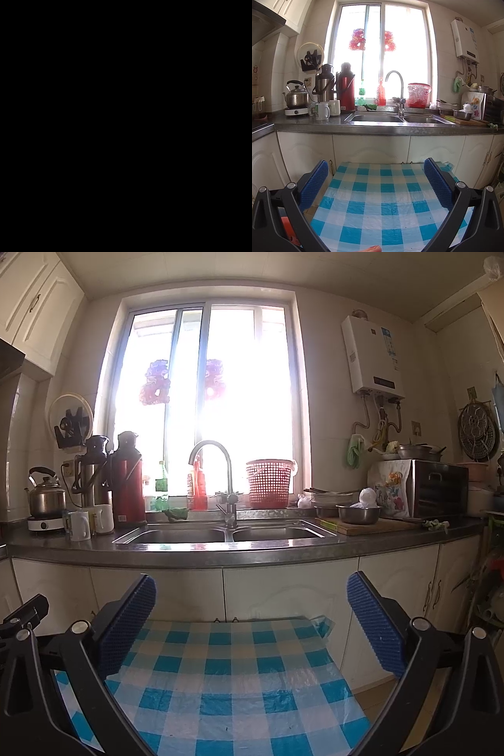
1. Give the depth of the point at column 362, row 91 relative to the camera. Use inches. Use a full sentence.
The z-distance from the camera to the point at column 362, row 91 is 41.7 in.
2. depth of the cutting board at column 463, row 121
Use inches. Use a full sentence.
In camera coordinates, the cutting board at column 463, row 121 has a depth of 26.6 in.
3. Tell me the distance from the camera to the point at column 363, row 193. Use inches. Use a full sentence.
The depth of the point at column 363, row 193 is 15.5 in.
